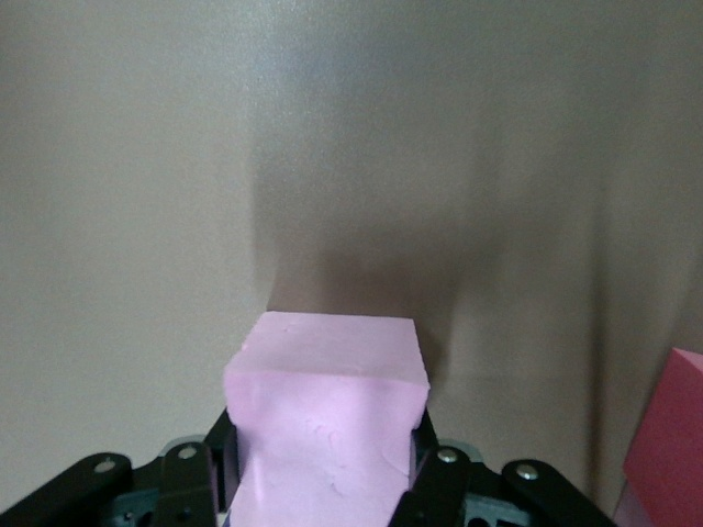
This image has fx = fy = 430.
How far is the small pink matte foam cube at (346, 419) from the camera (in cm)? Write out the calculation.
True size ≈ 5.8 cm
Edges: (231, 419), (419, 419)
Size in the image = 419 - 231 = 188 px
Distance = focal length · true size / size in the image = 430 · 5.8 / 188 = 13.3 cm
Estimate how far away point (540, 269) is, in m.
0.170
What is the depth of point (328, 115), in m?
0.163
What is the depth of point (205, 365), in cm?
19.0
